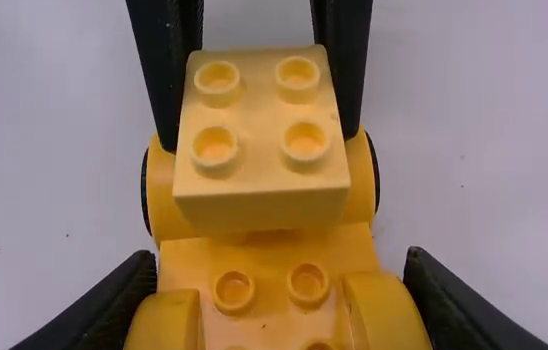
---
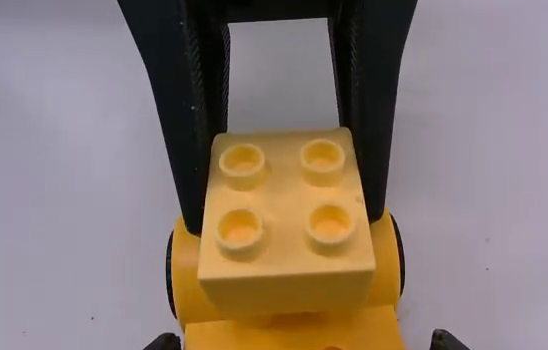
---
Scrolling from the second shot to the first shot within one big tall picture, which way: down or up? down
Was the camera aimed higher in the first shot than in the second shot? no
